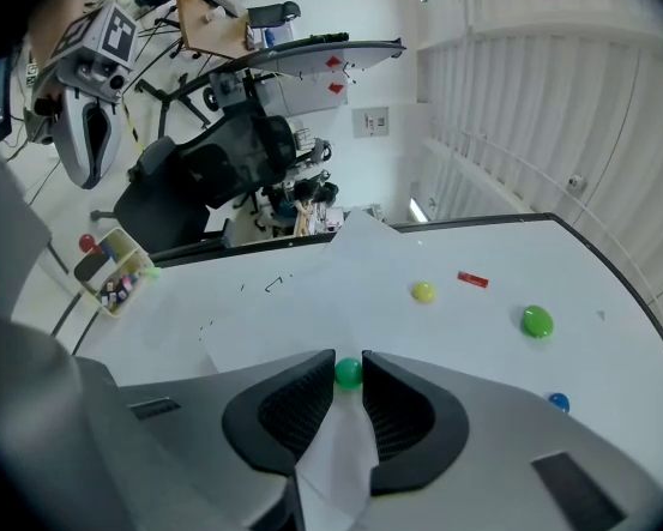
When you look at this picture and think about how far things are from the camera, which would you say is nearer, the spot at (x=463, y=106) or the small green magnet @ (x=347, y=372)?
small green magnet @ (x=347, y=372)
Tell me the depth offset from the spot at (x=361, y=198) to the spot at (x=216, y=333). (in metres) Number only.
-3.55
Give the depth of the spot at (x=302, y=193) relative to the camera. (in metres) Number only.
2.19
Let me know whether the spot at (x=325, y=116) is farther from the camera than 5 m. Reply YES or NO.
NO
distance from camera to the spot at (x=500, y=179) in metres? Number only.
1.34
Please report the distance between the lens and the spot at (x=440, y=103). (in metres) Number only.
1.94
